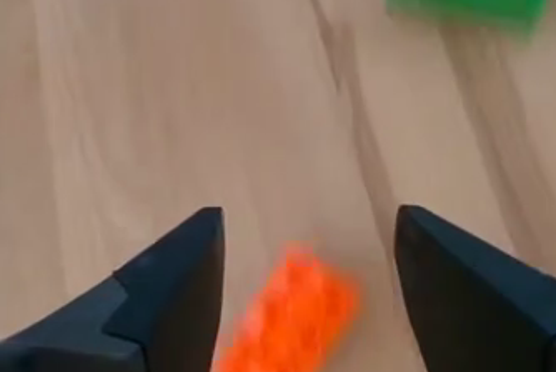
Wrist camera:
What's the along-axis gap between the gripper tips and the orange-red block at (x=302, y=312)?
6.6 centimetres
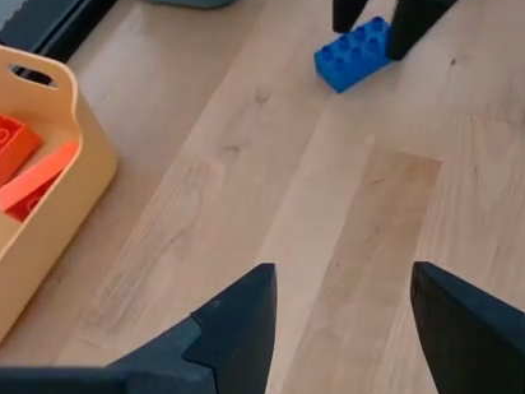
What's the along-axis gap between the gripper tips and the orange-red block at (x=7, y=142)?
21.4 centimetres
